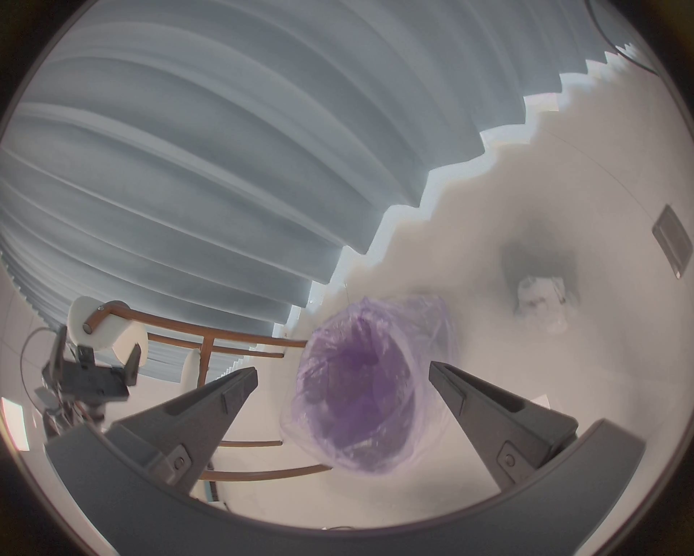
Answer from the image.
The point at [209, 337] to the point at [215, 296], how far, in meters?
0.296 m.
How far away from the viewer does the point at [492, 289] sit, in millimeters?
324 mm.
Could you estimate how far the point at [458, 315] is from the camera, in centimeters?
36.3 cm.
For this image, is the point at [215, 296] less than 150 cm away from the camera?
Yes.
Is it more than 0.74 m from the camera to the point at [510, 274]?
No.
